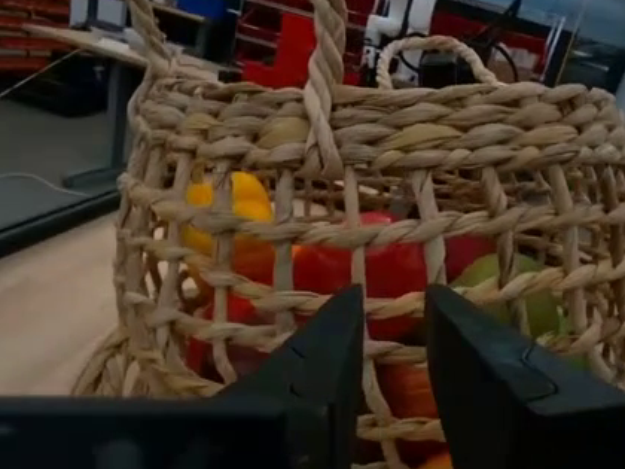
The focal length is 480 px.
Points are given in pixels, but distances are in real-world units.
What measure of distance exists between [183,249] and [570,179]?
0.14 metres

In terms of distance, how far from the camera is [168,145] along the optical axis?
0.605ft

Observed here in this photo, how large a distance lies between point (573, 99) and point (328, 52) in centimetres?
9.6

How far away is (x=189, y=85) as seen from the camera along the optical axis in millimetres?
194

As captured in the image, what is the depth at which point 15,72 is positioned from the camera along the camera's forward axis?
4703 millimetres

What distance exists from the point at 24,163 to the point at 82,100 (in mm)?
1428

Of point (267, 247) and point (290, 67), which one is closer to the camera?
point (267, 247)

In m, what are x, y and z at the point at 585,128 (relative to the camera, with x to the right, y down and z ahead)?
(0.104, -0.040, 0.173)

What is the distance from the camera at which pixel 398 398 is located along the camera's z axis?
6.20 inches

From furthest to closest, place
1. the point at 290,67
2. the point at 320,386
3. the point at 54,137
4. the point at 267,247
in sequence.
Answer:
the point at 54,137, the point at 290,67, the point at 267,247, the point at 320,386

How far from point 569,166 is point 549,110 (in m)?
0.02

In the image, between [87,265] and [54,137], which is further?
[54,137]

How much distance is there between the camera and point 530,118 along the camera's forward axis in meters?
0.17

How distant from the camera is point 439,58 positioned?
21.91 inches

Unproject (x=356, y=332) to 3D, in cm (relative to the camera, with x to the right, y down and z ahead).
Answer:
(0.8, 1.6, 8.1)

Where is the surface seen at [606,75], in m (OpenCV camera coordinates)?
(2.925, -1.587, 4.488)

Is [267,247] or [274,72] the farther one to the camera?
[274,72]

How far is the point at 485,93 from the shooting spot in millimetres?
167

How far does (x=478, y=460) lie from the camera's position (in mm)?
74

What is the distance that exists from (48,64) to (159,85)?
543.4 cm

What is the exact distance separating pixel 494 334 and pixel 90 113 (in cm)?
522.7

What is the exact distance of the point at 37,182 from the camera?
3111mm

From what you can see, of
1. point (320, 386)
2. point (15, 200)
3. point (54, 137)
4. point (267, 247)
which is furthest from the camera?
point (54, 137)
